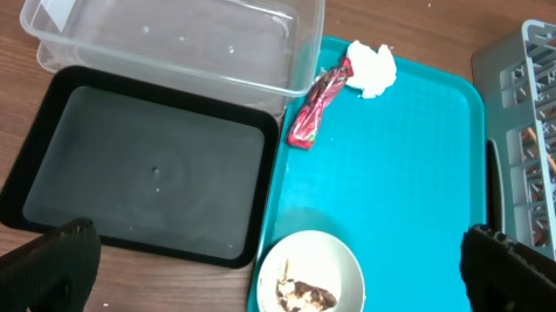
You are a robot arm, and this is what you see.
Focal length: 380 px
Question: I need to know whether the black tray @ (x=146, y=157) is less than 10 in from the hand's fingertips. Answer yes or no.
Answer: no

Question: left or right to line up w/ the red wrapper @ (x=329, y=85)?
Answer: right

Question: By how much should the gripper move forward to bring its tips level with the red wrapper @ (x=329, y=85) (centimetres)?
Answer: 40.0 cm

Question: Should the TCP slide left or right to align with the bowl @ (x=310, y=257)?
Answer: right

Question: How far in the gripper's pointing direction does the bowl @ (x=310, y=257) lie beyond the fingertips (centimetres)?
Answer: 25.0 cm

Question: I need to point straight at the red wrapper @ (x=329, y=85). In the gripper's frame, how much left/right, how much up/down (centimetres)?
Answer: right: 6.4 cm, down: 13.0 cm

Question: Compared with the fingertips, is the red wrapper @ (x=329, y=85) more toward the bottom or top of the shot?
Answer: top

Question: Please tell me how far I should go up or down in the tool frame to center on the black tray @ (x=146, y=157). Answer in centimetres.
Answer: down: 18.6 cm

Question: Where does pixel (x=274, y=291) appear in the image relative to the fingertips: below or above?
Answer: below

